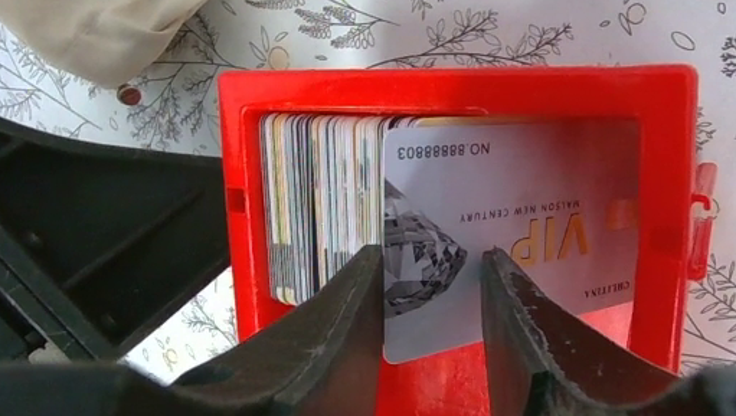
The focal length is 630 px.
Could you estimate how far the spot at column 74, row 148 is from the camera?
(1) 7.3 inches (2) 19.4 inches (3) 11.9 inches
1
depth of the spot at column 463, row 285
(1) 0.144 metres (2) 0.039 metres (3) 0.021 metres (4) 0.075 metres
1
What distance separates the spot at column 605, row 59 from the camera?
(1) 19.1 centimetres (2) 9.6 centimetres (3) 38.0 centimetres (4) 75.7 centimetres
1
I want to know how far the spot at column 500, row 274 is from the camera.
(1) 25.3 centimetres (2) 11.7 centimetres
2
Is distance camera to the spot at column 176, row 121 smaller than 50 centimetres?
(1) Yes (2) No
1
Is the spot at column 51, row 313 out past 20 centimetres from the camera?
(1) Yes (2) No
2
